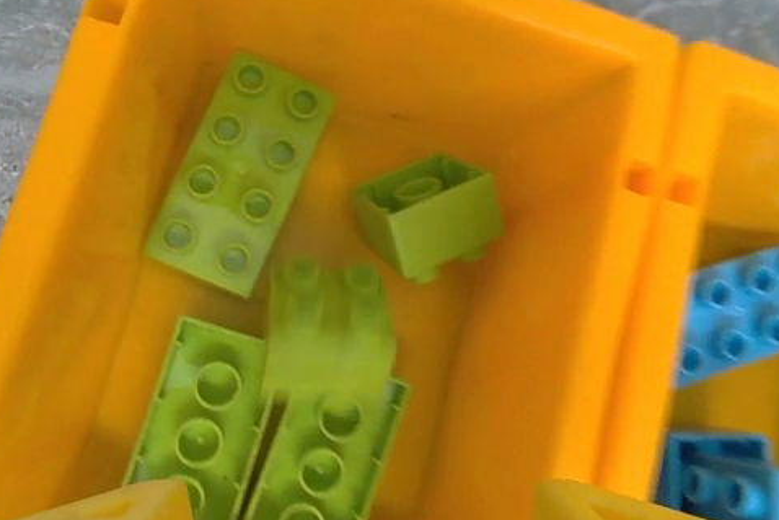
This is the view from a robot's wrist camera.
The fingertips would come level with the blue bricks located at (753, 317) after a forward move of 10 cm.
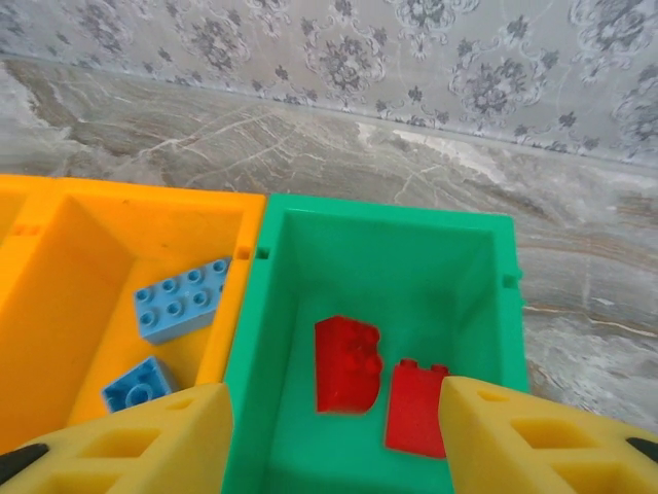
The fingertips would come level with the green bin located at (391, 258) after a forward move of 12 cm.
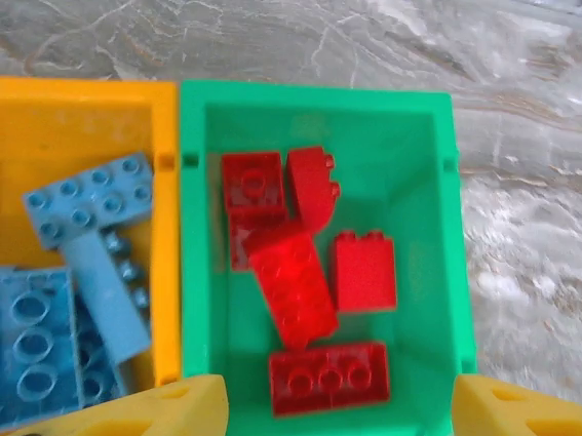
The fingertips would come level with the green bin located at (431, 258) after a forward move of 10 cm.
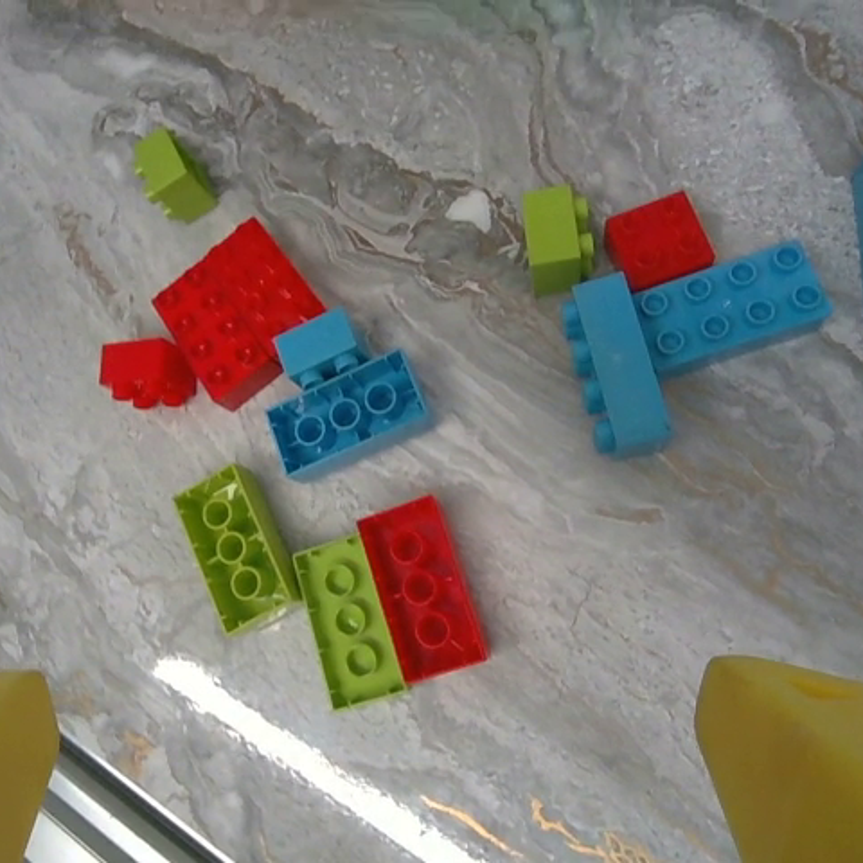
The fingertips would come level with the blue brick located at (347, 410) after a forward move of 20 cm.
